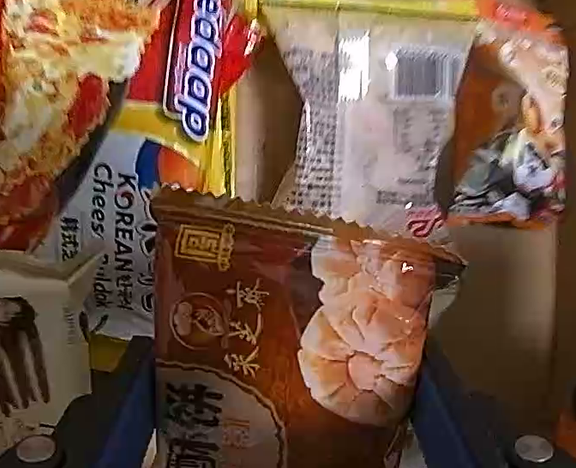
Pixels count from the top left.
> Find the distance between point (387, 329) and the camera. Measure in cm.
10.2
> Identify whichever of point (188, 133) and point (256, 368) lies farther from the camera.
point (188, 133)
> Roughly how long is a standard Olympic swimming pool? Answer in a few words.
About 50 metres
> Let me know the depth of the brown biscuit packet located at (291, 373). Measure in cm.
10.3
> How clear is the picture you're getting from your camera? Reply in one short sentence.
The image is rather grainy and low in resolution, though the larger print is still readable.
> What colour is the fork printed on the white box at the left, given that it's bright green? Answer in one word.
Brown
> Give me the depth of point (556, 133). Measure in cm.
22.3
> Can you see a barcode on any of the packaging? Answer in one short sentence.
Yes, there is a barcode on the pale packet near the top.
